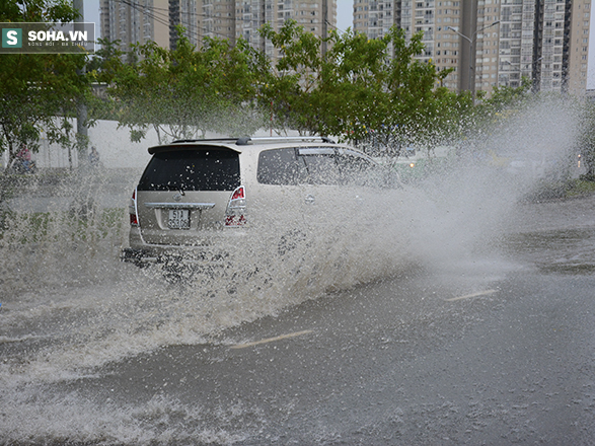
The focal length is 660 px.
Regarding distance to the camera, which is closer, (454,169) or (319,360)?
(319,360)

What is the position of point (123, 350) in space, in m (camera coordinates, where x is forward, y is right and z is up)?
(5.32, -1.39, -1.01)

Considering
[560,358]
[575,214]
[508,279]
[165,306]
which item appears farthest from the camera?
[575,214]

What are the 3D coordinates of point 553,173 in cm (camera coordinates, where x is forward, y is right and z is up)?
(2907, 1132, 217)

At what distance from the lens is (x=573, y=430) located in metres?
3.75

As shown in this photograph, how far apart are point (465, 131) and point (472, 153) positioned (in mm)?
9408

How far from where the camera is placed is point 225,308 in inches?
259

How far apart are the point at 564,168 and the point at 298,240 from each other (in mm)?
25026

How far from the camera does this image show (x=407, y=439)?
367cm

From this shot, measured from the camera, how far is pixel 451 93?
39.9 metres

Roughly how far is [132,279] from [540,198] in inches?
685

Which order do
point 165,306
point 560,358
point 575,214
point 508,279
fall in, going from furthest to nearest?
point 575,214 > point 508,279 > point 165,306 > point 560,358

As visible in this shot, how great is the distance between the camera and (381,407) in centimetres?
410

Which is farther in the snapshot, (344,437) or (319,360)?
(319,360)

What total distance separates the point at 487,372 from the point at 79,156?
12.0 meters

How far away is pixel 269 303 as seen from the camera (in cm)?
687

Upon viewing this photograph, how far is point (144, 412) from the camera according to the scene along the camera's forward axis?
4.07 m

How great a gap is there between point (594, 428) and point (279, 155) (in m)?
4.60

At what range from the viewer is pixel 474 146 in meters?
34.8

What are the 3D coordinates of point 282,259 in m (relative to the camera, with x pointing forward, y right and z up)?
(7.13, -0.16, -0.40)

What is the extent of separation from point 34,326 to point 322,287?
311 cm

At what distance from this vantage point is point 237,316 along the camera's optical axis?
6.40 metres

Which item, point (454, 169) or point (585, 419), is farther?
point (454, 169)
